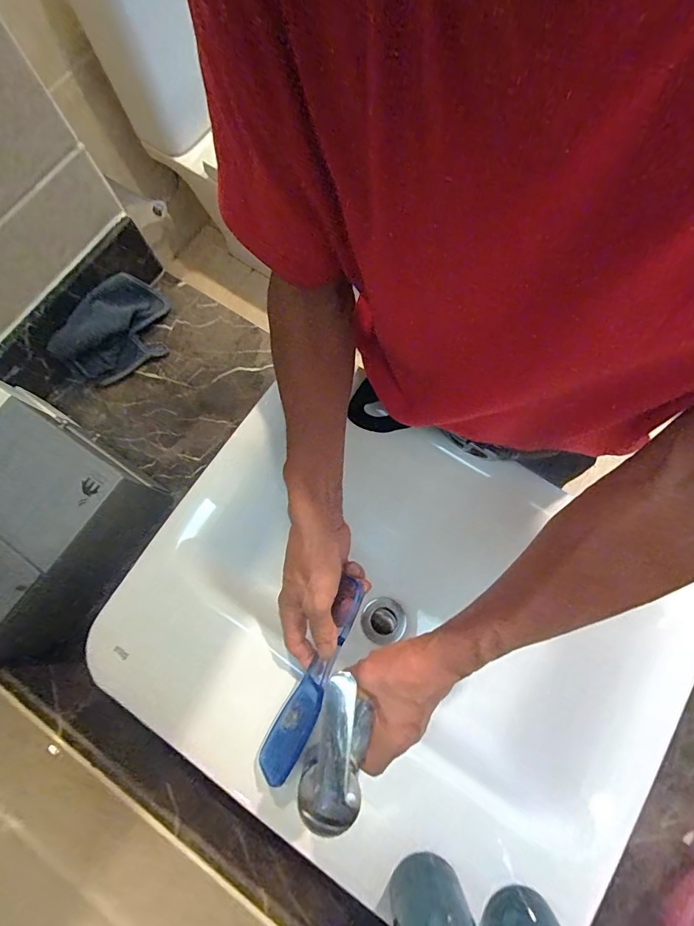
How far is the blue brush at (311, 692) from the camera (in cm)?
37.7
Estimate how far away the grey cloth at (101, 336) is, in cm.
59.0
